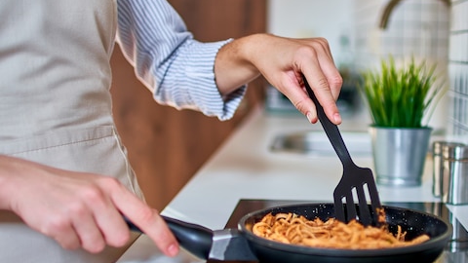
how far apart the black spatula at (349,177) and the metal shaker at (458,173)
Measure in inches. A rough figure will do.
12
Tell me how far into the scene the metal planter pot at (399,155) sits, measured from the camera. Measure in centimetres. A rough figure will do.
177
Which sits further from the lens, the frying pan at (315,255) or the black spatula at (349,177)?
black spatula
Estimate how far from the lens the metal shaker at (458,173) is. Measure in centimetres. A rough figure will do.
157
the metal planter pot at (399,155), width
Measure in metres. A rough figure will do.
0.09
